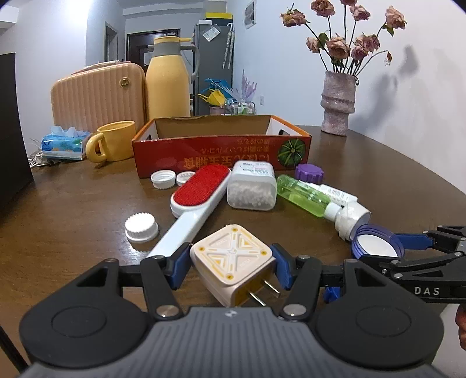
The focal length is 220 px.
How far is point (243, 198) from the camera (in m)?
0.284
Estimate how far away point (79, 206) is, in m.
0.286
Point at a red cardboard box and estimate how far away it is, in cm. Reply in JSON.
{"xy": [178, 144], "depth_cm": 34.8}
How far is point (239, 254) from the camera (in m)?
0.124
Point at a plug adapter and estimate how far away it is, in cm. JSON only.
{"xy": [233, 264], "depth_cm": 11.9}
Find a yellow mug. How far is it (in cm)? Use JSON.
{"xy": [114, 137], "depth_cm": 41.8}
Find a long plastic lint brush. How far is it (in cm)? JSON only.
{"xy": [194, 201], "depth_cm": 25.9}
